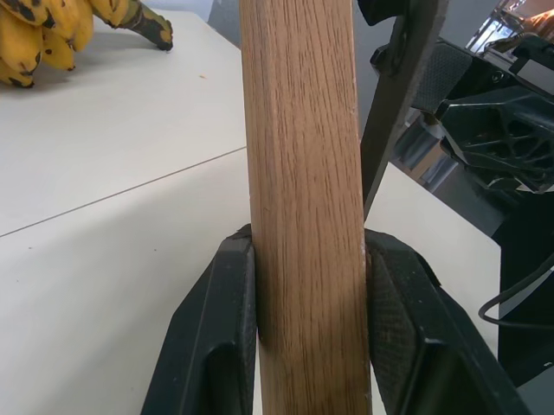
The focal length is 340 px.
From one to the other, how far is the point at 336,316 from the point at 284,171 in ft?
0.119

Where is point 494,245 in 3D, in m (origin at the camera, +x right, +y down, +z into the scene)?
(0.366, 0.062, 0.562)

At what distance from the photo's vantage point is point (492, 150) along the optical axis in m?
0.133

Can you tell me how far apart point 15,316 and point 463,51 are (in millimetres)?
272

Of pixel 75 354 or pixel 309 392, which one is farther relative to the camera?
pixel 75 354

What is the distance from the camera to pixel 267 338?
8.3cm

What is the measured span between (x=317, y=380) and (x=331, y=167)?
0.166ft

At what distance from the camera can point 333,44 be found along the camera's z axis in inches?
3.49

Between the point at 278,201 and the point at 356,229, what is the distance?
0.020 metres

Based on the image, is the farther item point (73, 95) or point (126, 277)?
point (73, 95)

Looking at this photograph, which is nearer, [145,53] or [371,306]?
[371,306]

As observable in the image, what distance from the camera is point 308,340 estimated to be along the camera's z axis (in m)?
0.079

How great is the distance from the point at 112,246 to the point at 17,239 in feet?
0.199

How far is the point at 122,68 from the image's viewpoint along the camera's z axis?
446mm

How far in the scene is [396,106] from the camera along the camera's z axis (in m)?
0.103

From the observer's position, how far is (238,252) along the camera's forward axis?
83 millimetres

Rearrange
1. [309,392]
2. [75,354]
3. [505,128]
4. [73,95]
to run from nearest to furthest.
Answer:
[309,392] → [505,128] → [75,354] → [73,95]

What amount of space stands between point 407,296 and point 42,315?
0.742 feet

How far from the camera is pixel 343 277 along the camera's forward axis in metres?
0.080

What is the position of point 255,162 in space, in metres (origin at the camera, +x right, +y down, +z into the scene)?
(-0.005, -0.012, 0.088)

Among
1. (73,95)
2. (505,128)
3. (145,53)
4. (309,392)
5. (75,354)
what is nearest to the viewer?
(309,392)

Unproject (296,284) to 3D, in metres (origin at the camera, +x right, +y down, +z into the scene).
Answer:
(0.005, 0.017, 0.079)

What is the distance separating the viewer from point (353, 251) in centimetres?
8.1
